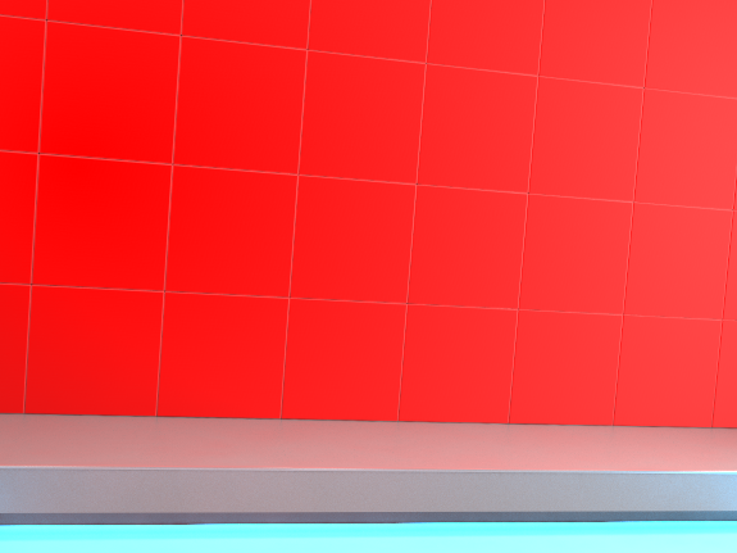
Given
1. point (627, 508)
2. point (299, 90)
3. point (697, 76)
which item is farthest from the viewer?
point (697, 76)

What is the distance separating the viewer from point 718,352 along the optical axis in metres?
5.14

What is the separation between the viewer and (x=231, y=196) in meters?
4.53

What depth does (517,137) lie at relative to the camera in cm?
481

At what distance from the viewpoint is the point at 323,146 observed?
461 cm

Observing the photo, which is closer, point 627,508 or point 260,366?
point 627,508

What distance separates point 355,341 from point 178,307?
29.1 inches

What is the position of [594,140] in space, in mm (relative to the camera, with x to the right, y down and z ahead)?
(978, -589, 4896)

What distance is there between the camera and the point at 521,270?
192 inches

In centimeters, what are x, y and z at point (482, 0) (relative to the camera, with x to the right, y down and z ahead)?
(48, -115, 471)

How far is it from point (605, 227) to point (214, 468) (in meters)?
2.11

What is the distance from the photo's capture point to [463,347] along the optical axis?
15.9ft

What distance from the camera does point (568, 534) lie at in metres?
4.20

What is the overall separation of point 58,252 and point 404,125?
147cm

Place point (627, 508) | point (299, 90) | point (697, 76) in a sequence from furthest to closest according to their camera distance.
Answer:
point (697, 76) → point (299, 90) → point (627, 508)

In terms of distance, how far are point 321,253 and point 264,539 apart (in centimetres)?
126

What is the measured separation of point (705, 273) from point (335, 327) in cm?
172

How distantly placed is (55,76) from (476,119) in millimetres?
1691

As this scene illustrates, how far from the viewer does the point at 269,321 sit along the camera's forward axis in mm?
4620

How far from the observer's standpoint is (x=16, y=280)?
14.3 ft

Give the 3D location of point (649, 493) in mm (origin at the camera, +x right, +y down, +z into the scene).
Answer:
(1049, 810, 4223)

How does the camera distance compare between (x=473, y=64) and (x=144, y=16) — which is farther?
(x=473, y=64)

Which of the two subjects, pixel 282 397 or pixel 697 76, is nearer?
pixel 282 397
